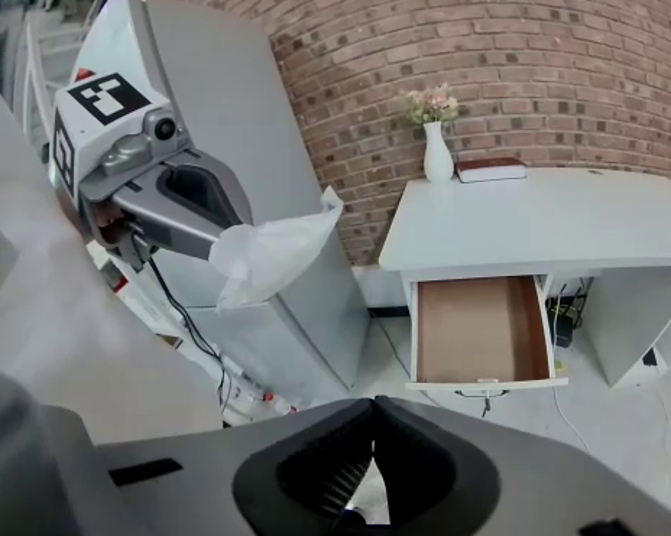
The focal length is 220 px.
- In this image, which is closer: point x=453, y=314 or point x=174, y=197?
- point x=174, y=197
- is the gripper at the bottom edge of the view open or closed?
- It looks closed or nearly so, with the fingertips meeting.
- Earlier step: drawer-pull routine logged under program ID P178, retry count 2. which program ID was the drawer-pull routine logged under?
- The drawer-pull routine was logged under program ID P178.
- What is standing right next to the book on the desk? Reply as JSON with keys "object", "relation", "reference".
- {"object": "vase with flowers", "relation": "next to", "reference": "book"}
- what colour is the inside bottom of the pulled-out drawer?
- Brown
